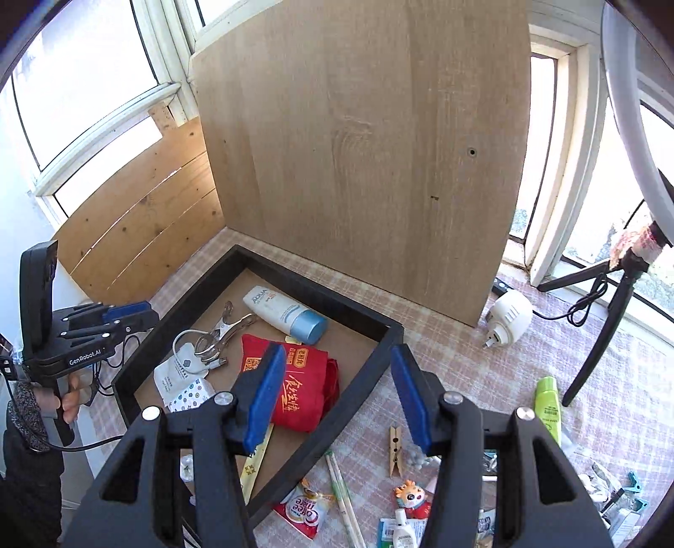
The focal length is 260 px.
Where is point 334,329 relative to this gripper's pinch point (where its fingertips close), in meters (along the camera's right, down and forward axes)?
(-0.005, 0.027, 0.209)

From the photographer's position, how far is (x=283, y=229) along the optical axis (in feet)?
1.415

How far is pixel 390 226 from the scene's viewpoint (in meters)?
0.293

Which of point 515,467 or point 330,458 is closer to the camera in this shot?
point 515,467

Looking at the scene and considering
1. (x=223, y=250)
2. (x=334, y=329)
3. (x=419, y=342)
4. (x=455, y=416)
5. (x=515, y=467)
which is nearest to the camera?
(x=515, y=467)

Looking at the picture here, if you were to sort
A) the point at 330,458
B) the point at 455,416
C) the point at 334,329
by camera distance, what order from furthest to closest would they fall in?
the point at 334,329 > the point at 330,458 > the point at 455,416

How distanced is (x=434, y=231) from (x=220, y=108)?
40.9 cm

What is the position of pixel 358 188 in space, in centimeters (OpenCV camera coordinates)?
(2.4, -10.9, 29.1)

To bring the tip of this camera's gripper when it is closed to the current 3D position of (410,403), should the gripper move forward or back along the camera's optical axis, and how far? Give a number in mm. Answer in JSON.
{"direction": "back", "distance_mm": 49}

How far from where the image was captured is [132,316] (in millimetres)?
190

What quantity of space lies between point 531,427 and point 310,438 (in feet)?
0.679

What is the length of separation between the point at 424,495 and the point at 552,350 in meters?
0.236

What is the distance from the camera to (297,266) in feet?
1.422

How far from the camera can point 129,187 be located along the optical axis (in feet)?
1.265

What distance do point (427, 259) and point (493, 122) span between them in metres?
0.171

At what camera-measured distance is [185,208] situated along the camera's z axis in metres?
0.494

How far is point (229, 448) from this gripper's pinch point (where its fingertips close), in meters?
0.080

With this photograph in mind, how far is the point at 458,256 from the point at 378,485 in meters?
0.259

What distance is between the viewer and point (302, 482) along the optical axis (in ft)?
0.703

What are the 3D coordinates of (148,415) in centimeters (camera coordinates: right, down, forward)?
(-6.1, 4.3, 5.8)

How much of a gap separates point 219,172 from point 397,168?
0.388m

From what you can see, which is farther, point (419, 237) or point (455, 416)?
point (419, 237)

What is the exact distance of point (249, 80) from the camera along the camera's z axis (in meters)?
0.278

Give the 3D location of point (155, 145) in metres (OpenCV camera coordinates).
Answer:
(-0.398, -0.294, 0.402)

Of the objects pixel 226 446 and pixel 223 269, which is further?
pixel 223 269

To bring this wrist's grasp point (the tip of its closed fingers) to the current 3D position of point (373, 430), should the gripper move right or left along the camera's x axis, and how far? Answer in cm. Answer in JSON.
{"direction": "right", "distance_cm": 3.8}

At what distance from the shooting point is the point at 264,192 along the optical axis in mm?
406
